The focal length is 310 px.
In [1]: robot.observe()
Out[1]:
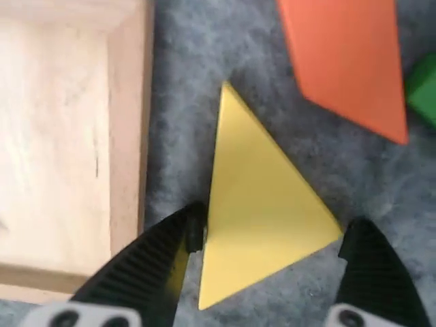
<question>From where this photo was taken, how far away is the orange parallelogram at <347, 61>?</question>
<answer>It's roughly 81 mm from the lens.</answer>
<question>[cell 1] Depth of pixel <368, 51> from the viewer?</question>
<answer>80 mm or so.</answer>
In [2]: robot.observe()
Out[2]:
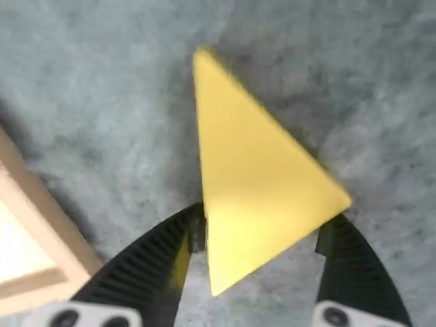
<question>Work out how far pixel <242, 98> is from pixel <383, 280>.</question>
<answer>Straight line: 64 mm.</answer>
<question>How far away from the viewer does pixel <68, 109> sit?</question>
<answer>98 mm or so.</answer>
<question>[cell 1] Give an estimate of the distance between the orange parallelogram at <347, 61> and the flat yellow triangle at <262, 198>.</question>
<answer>51 mm</answer>
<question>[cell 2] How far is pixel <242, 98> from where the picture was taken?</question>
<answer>89 mm from the camera.</answer>
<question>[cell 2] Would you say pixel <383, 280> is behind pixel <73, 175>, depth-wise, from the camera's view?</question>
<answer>No.</answer>
